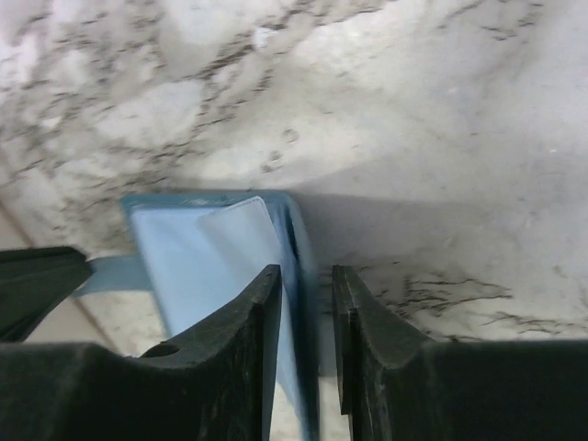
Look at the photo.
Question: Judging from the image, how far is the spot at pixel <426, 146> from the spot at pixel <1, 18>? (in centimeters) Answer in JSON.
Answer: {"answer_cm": 22.5}

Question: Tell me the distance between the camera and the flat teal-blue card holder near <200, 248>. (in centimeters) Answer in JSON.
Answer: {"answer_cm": 18.8}

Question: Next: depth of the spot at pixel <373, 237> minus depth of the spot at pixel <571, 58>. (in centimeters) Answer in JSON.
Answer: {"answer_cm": 5.4}

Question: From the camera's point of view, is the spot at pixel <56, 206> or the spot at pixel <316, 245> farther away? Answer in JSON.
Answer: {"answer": "spot at pixel <56, 206>"}

